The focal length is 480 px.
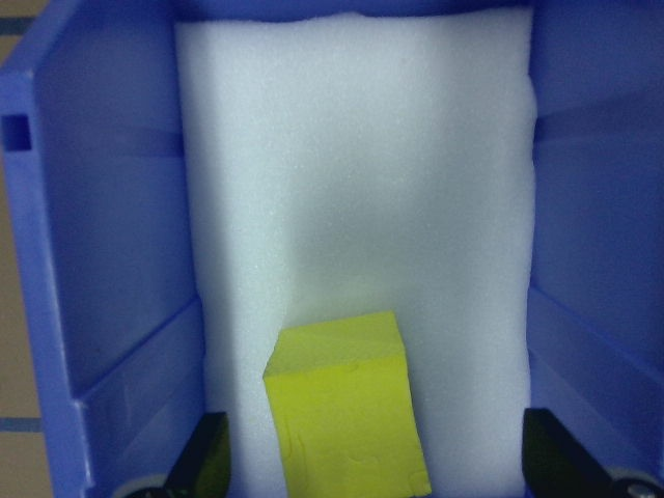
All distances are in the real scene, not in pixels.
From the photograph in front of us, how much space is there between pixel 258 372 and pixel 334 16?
174 mm

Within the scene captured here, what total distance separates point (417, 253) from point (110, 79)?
5.82 inches

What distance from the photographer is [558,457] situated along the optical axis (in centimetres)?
11.7

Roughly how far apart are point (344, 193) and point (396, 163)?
0.028 m

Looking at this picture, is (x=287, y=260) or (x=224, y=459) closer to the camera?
(x=224, y=459)

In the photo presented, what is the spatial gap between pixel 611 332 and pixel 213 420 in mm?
138

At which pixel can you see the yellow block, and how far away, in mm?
(347, 410), 186 mm

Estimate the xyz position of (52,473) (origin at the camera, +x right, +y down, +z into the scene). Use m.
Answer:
(-0.087, 0.068, 0.146)

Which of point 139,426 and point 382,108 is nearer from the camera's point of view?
point 139,426

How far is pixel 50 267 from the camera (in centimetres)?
13.7

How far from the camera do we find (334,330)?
0.223 meters

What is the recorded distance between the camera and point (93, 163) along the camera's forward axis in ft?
0.520

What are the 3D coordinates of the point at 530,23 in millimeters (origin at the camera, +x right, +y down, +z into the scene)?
(86, -100, 213)

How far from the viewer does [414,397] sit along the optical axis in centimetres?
24.2

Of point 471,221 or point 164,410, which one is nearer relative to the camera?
point 164,410

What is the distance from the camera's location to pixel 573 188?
19.3 cm

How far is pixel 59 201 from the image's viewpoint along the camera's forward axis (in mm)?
140

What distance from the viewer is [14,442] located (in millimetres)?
298
